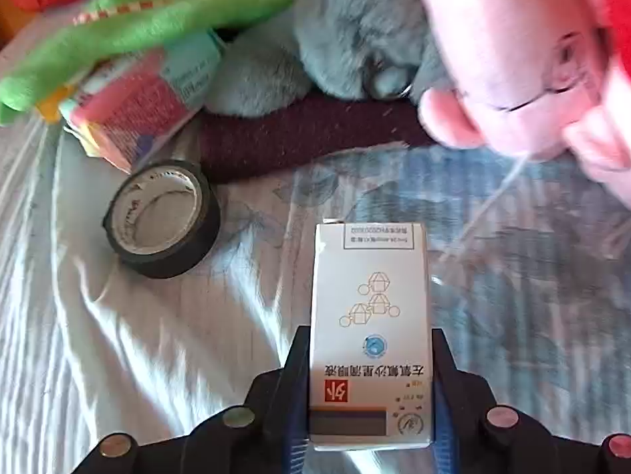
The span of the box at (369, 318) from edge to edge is 3 cm.
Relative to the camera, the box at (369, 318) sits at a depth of 10 cm.
